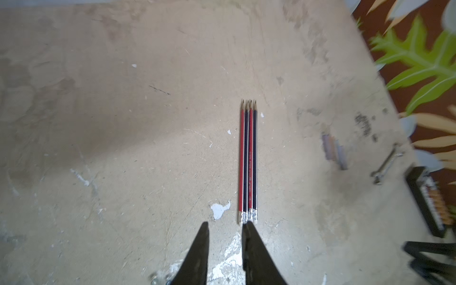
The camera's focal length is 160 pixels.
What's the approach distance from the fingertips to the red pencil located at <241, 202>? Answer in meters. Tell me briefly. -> Something like 0.112 meters.
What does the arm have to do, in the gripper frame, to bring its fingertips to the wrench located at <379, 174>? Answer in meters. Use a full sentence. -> Move the gripper 0.344 meters right, 0.138 meters down and 0.226 meters forward.
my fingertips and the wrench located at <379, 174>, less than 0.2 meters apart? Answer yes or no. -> No.
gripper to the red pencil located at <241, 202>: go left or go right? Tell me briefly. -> The red pencil located at <241, 202>? right.
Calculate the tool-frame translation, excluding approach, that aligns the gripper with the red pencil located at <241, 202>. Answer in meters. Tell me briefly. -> Move 0.022 meters right and 0.096 meters down.
